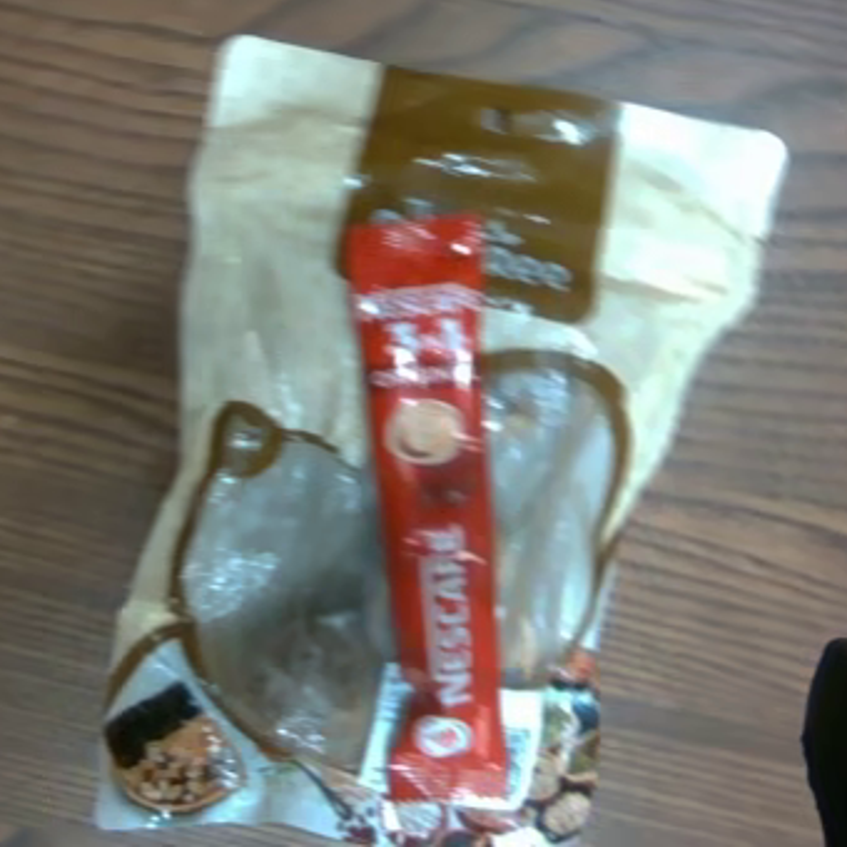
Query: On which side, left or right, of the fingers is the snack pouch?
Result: Right
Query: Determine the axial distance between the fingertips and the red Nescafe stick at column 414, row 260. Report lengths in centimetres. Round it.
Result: Roughly 12 centimeters
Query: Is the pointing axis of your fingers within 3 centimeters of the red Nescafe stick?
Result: Yes
